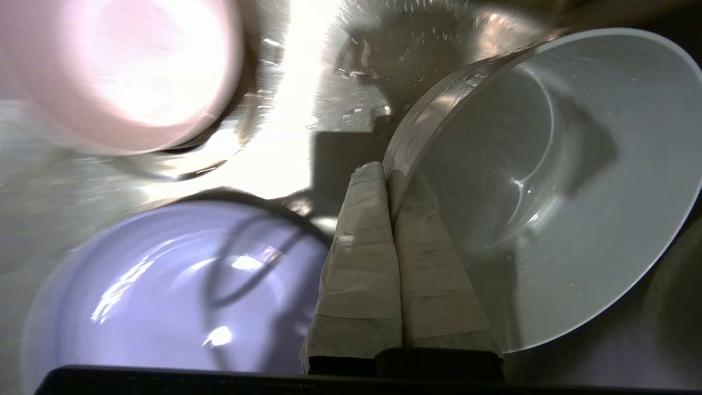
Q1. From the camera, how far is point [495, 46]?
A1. ~23 cm

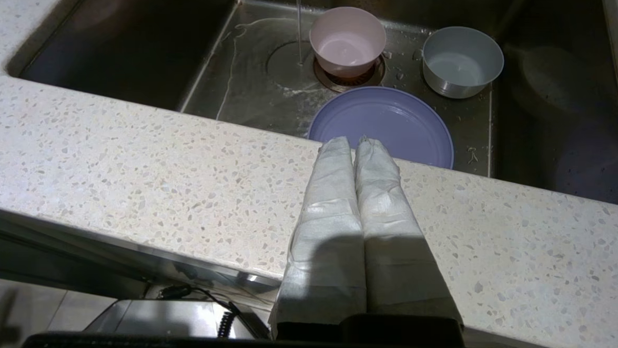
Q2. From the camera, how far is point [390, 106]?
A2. ~51 cm

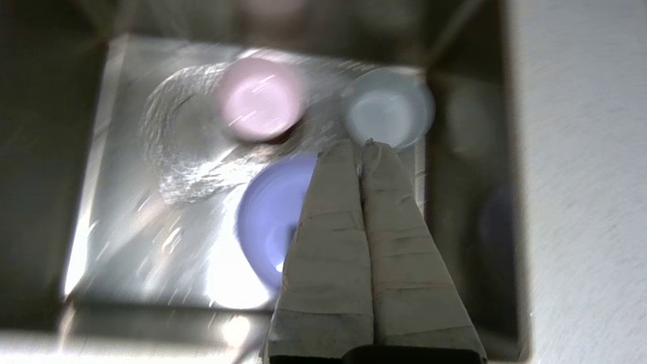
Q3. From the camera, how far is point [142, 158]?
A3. ~56 cm

